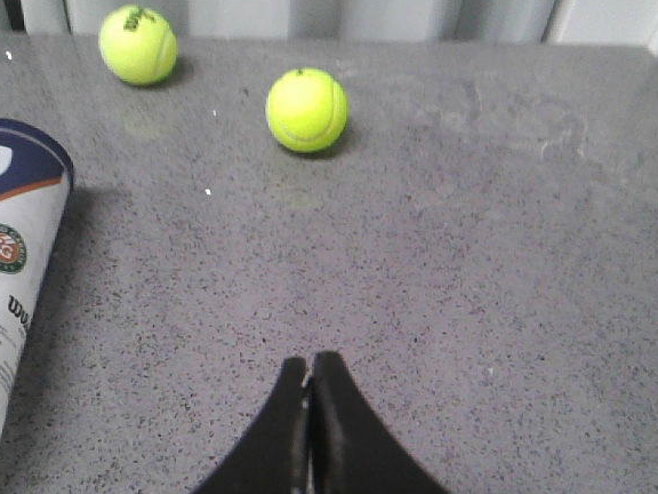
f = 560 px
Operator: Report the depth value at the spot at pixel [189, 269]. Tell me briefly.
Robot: 37.7 centimetres, roughly.
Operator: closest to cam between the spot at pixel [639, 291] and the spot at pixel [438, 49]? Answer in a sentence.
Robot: That's the spot at pixel [639, 291].
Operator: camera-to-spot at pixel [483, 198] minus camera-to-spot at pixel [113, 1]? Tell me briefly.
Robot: Looks like -12.6 centimetres.
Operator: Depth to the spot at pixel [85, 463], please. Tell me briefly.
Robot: 28.2 centimetres, roughly.
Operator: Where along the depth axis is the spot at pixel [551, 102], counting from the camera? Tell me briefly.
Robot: Approximately 57.8 centimetres.
